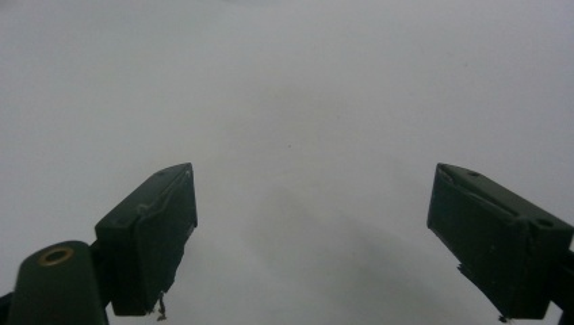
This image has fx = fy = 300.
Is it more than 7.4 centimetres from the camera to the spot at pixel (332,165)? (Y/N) Y
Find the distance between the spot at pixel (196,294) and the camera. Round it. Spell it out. twelve centimetres
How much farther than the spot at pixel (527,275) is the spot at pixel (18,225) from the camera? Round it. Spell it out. seven centimetres
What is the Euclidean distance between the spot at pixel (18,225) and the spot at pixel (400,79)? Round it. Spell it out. twenty-one centimetres
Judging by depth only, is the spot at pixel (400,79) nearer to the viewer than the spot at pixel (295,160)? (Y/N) N
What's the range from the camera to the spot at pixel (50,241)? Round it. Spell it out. thirteen centimetres
